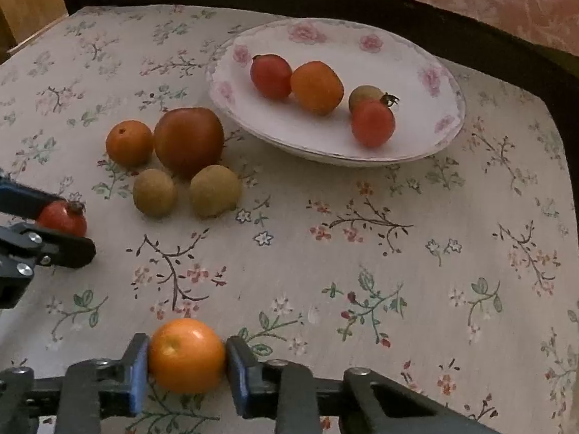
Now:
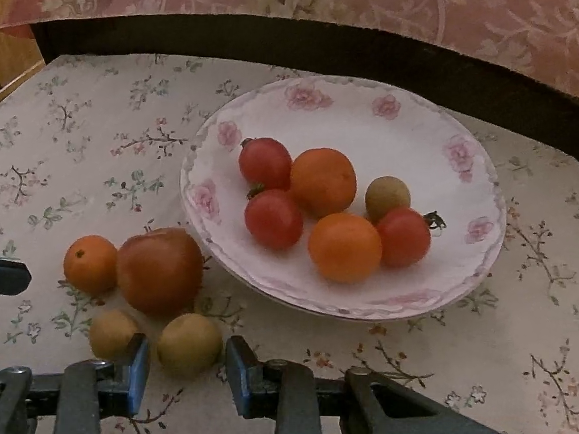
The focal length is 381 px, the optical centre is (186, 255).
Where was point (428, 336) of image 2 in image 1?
[407, 199]
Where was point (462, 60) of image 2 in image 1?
[436, 12]
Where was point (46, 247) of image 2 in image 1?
[85, 139]
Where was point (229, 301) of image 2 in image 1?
[245, 167]
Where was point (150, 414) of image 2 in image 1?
[180, 250]
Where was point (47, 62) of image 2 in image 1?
[70, 13]
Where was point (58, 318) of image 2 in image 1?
[97, 187]
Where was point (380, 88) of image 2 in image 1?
[365, 29]
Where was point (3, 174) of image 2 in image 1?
[40, 93]
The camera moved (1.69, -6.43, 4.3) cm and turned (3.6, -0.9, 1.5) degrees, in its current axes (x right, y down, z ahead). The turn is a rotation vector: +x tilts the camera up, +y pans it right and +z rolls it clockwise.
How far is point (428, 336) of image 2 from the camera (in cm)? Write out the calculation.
Same point in image 1: (407, 199)
Lens distortion: too large to triangulate
Depth by eye ≈ 15.4 cm
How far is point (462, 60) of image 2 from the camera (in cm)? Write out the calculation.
Same point in image 1: (436, 12)
Lens distortion: too large to triangulate
Depth by eye ≈ 20.0 cm
